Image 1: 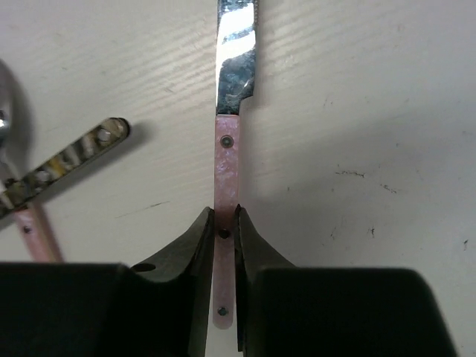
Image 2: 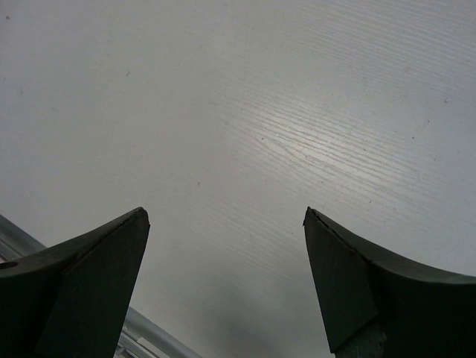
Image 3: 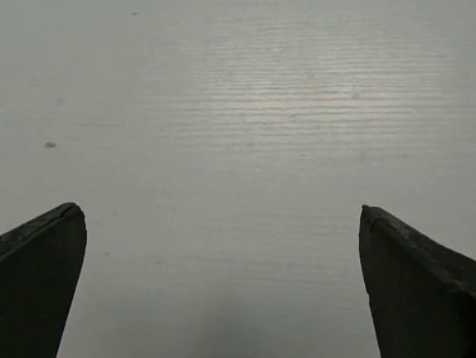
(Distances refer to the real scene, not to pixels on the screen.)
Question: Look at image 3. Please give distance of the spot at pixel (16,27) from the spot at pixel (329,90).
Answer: 212 mm

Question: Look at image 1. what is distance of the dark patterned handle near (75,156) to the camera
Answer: 153 mm

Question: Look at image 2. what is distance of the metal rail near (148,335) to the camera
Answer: 269 mm

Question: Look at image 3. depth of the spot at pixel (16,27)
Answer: 326 mm

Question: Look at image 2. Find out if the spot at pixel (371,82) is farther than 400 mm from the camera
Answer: No

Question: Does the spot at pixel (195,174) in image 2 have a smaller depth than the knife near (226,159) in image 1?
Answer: No

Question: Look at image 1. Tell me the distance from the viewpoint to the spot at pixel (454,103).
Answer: 145 mm

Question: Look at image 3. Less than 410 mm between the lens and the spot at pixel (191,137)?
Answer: Yes

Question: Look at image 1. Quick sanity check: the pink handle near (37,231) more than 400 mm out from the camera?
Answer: No

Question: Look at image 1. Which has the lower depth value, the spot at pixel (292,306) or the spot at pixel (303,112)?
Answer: The spot at pixel (292,306)

